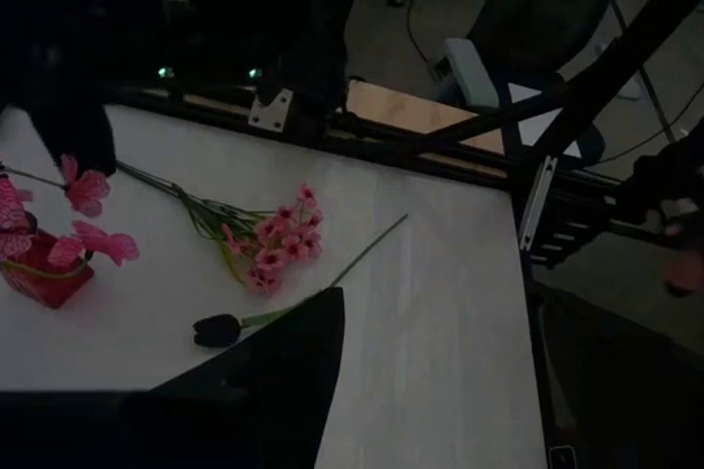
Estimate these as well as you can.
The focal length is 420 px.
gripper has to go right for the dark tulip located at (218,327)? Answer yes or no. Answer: No.
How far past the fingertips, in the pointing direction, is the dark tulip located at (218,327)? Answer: Approximately 29.1 cm.
